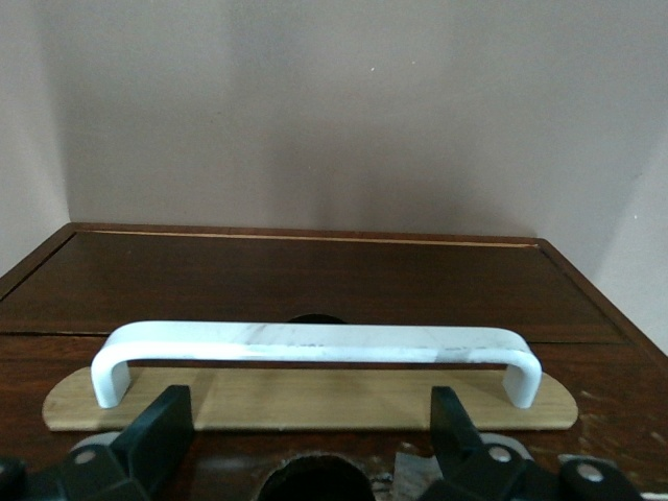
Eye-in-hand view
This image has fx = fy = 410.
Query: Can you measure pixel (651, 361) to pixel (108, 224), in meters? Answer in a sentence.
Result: The actual distance between pixel (651, 361) and pixel (108, 224) is close to 0.338 m.
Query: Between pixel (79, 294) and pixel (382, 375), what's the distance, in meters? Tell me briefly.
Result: distance from pixel (79, 294) to pixel (382, 375) is roughly 0.165 m
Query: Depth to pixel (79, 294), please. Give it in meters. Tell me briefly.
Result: The depth of pixel (79, 294) is 0.215 m.
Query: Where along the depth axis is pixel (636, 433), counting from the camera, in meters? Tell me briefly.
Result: Pixel (636, 433) has a depth from the camera of 0.161 m.
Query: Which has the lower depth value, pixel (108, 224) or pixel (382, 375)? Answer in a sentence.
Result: Of pixel (108, 224) and pixel (382, 375), the shallower in depth is pixel (382, 375).
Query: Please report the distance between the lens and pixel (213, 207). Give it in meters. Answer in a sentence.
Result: The estimated depth of pixel (213, 207) from the camera is 0.284 m.
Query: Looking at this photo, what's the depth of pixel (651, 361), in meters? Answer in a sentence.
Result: From the look of it, pixel (651, 361) is 0.200 m from the camera.
